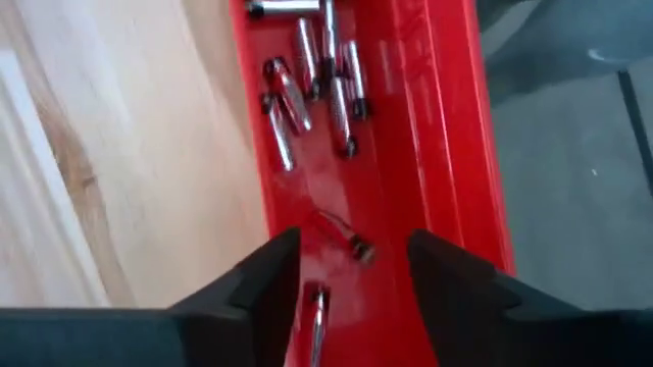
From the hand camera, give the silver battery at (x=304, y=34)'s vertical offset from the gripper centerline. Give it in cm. 7.5 cm up.
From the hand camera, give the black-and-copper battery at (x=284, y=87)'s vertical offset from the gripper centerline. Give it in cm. 4.3 cm up.
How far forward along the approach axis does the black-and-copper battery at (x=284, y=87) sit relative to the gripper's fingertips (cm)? 11.7 cm.
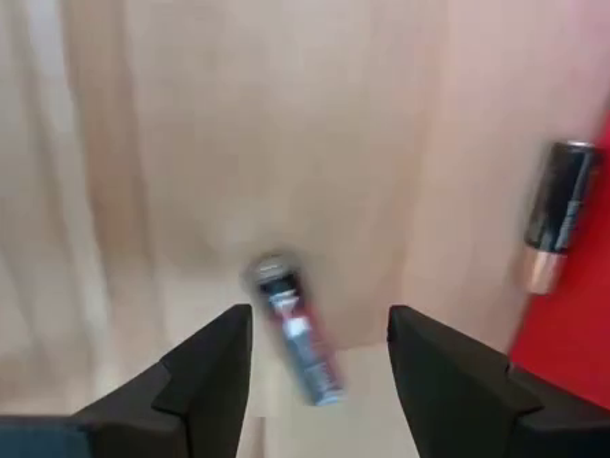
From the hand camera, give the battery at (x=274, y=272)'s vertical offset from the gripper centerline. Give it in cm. 0.1 cm up.
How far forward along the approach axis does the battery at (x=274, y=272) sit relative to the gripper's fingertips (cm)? 3.3 cm.
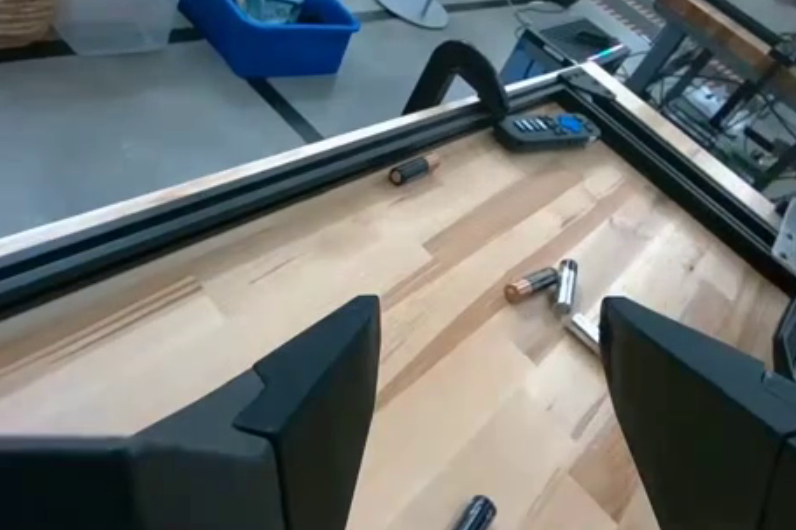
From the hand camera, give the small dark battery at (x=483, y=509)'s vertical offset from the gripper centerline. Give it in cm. 17.2 cm down.
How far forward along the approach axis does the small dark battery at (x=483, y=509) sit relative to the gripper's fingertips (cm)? 11.8 cm.
